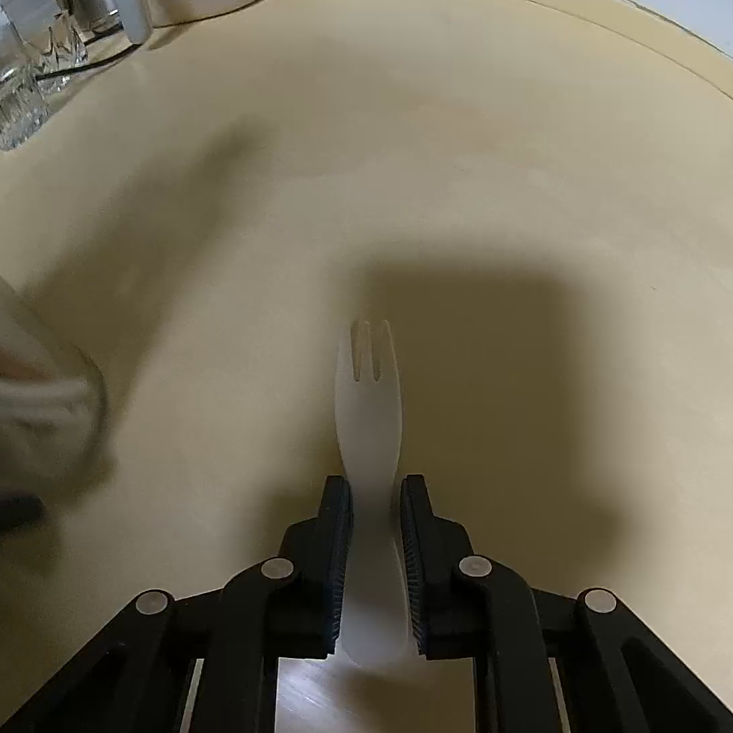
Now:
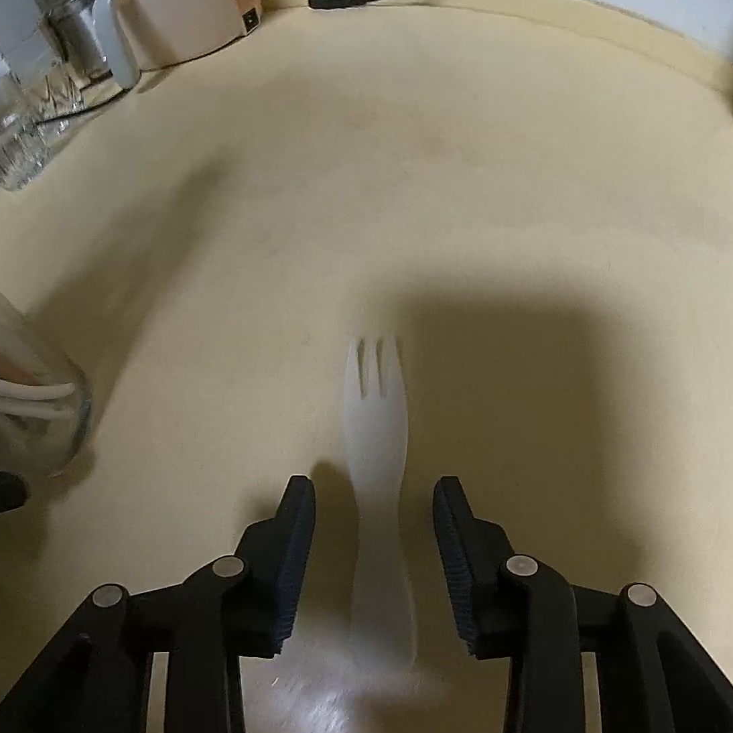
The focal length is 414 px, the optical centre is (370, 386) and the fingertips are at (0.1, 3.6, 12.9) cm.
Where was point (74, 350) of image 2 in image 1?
[83, 338]
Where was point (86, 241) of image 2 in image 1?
[92, 211]
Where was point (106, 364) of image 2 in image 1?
[122, 356]
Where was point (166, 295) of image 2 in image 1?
[189, 281]
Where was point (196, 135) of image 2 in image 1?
[218, 99]
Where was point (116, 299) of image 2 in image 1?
[130, 281]
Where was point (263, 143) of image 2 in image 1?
[295, 117]
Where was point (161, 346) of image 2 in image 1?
[189, 340]
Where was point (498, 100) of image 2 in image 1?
[535, 96]
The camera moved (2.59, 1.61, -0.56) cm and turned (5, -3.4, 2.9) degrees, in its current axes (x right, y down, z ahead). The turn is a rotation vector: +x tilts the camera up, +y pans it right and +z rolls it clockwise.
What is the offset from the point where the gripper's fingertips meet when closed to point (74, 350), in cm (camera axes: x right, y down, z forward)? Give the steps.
Same point in image 1: (83, 338)
Lens distortion: too large to triangulate
Depth: about 16.8 cm
Right of the camera: about -14.8 cm
Down from the camera: about -1.9 cm
Offset = (right, down, depth) - fingertips = (-14.8, -1.9, 16.8) - (0.1, 3.6, 12.9) = (-14.9, -5.5, 3.9) cm
Would closing now pinch that exact spot? no
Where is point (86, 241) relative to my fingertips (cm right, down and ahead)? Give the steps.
Same point in image 1: (92, 211)
Lens distortion: too large to triangulate
Depth: about 19.9 cm
Right of the camera: about -17.5 cm
Down from the camera: about -9.0 cm
Offset = (right, down, depth) - fingertips = (-17.5, -9.0, 19.9) - (0.1, 3.6, 12.9) = (-17.6, -12.6, 7.0) cm
Would closing now pinch that exact spot? no
